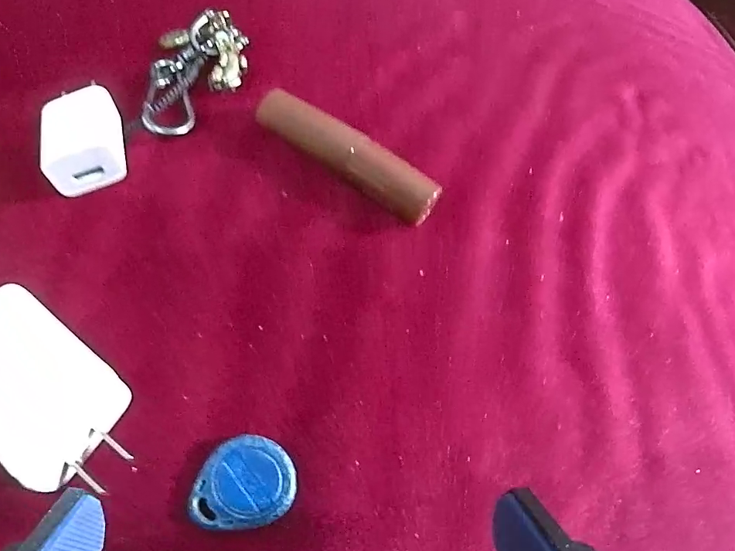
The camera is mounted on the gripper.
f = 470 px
Operator: Which horizontal direction should the white plug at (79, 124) be moved so that it is in the centre of the image, not off to one side?
Robot: Right
Operator: To move the brown stick at (385, 176) onto the spot where the white plug at (79, 124) is, which way and how far in camera left/right, up/down and forward/back? (in inches)
Robot: 4.3 in to the left; 0.9 in up; 0.3 in back
Operator: Pretend the robot grabs the blue tag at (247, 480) and brings it to the white plug. Does the gripper carry it left or right in the frame?
Robot: Left
Operator: In terms of width, is the blue tag smaller than 2 in?
Robot: Yep
Operator: In the image, to move the white plug to the blue tag, is the direction down or up?
Robot: Down
